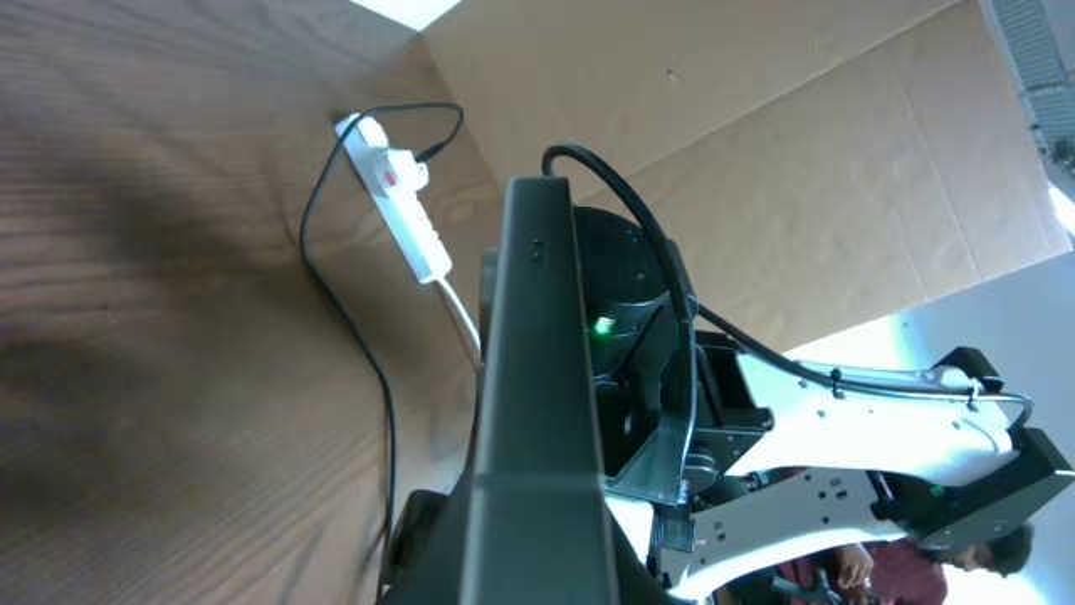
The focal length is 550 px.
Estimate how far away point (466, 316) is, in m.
0.687
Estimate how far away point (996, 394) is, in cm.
32.6
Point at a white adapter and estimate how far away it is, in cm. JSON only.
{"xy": [393, 175], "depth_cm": 58.9}
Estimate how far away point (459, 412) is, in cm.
60.3
